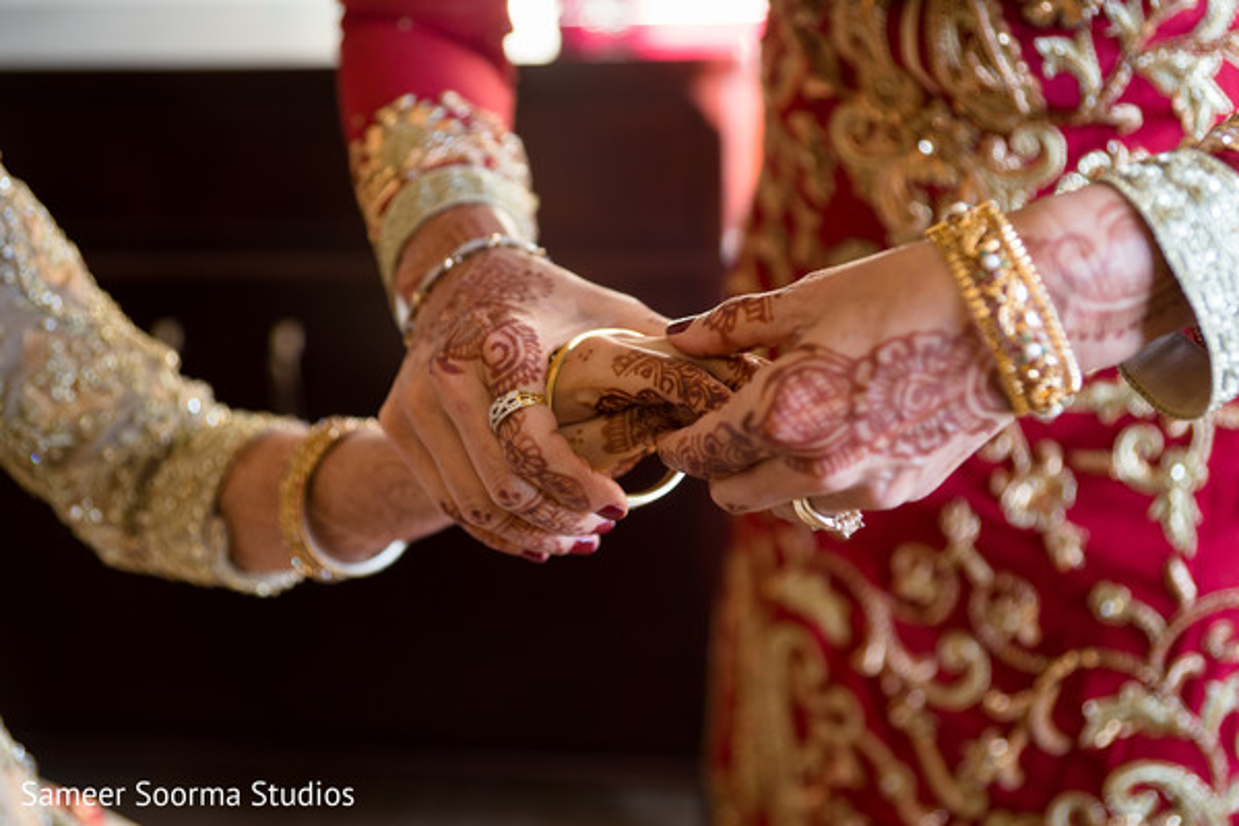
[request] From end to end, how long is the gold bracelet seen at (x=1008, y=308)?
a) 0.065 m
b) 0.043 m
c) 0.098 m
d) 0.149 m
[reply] a
